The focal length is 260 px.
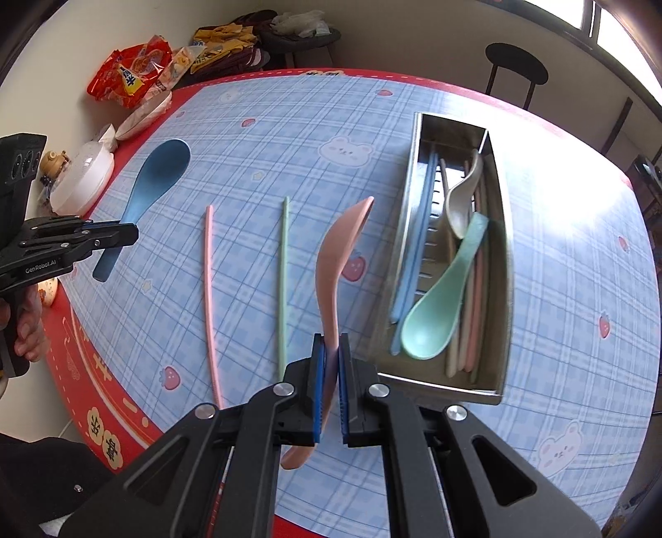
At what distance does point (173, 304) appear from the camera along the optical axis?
23.4cm

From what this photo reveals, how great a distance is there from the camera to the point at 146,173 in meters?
0.159

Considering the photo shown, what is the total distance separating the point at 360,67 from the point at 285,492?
138.4cm

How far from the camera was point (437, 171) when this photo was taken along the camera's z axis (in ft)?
0.815

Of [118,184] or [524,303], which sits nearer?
[524,303]

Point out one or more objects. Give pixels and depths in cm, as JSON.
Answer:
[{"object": "pink spoon", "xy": [337, 257], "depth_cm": 11.1}, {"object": "metal tray", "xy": [414, 232], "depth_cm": 21.9}]

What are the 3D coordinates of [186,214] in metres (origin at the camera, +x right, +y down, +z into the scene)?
(-0.182, -0.078, 0.282)

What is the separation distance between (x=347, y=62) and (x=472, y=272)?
1218mm

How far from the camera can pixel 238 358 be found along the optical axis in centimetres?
20.2

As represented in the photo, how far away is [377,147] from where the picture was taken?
0.275 metres

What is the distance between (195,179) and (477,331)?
0.379 m

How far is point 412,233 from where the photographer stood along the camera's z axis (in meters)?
0.218

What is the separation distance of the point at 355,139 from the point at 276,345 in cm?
25.5

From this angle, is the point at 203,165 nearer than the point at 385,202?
No

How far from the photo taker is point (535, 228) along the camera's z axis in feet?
0.671

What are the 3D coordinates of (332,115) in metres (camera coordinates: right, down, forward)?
(0.005, -0.231, 0.317)

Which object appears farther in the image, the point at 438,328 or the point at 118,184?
the point at 118,184

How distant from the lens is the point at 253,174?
0.288m
